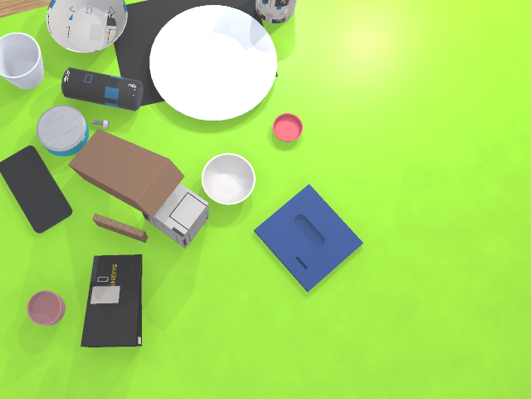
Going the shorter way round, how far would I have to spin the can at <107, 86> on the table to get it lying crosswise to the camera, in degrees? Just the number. 11
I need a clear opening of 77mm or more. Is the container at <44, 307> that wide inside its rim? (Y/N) N
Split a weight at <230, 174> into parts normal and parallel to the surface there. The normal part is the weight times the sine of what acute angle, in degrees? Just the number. 89
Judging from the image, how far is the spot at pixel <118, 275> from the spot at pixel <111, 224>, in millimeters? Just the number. 83
